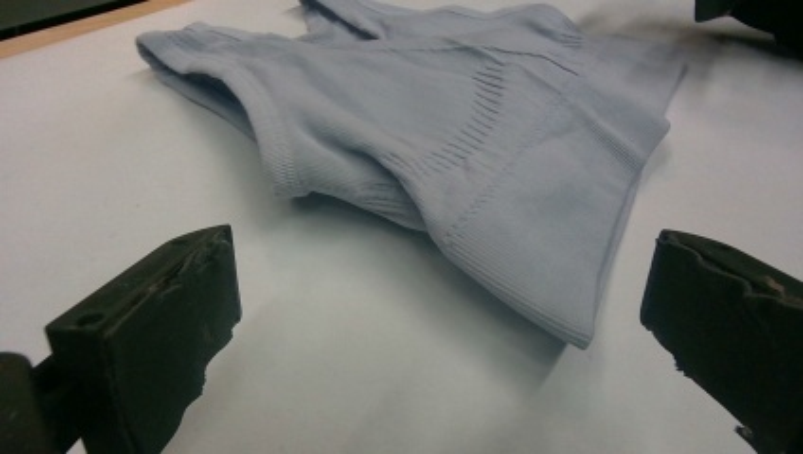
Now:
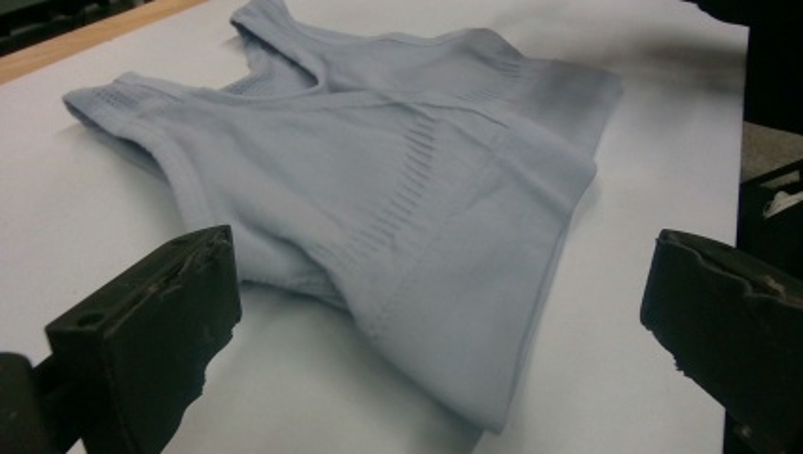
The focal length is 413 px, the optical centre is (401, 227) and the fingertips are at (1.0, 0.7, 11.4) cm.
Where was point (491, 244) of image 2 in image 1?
[565, 179]
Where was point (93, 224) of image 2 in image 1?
[158, 150]
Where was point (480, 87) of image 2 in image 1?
[543, 50]
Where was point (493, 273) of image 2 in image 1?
[568, 204]
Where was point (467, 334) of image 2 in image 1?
[545, 252]
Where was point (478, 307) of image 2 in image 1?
[555, 231]
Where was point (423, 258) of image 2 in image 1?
[498, 178]
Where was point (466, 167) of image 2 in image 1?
[537, 107]
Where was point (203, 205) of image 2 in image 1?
[275, 116]
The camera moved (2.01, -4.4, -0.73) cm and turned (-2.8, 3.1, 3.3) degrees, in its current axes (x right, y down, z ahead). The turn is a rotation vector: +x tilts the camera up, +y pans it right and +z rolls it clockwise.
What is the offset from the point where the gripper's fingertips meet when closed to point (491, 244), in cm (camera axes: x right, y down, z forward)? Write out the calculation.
Match in image 1: (565, 179)
Lens distortion: small
With the camera's turn undone = (565, 179) rotated by (2.8, -3.1, -3.3) degrees = (537, 151)
Disparity in y = 151 - 244 = -93 px
Pixels from centre = 151 - 227 = -76 px
Depth = (focal length · move down - pixels from centre · move ahead) / disparity = (413 · (-4.4) - (-76) · (-0.73)) / (-93) = (-1817.2 - 55.48) / (-93) = -1872.68 / (-93) = 20.1 cm
Right of the camera = (x - centre x) · depth / focal length = (491 - 401) · 20.1 / 413 = 4.4 cm
Down from the camera = (y - centre y) · depth / focal length = (244 - 227) · 20.1 / 413 = 0.8 cm
From the fingertips = (right, down, depth) - fingertips = (4.4, 0.8, 20.1) - (1.0, 0.7, 11.4) = (3.4, 0.1, 8.7) cm
If I closed now, would that point be between the fingertips? no
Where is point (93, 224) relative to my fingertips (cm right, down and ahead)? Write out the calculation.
Match in image 1: (158, 150)
Lens distortion: small
With the camera's turn undone = (158, 150) rotated by (2.8, -3.1, -3.3) degrees = (119, 141)
Disparity in y = 141 - 224 = -83 px
Pixels from centre = 141 - 227 = -86 px
Depth = (focal length · move down - pixels from centre · move ahead) / disparity = (413 · (-4.4) - (-86) · (-0.73)) / (-83) = (-1817.2 - 62.78) / (-83) = -1879.98 / (-83) = 22.7 cm
Right of the camera ≈ -17.2 cm
Down from the camera ≈ -0.2 cm
From the fingertips = (right, down, depth) - fingertips = (-17.2, -0.2, 22.7) - (1.0, 0.7, 11.4) = (-18.2, -0.9, 11.3) cm
If I closed now, would that point be between the fingertips? no
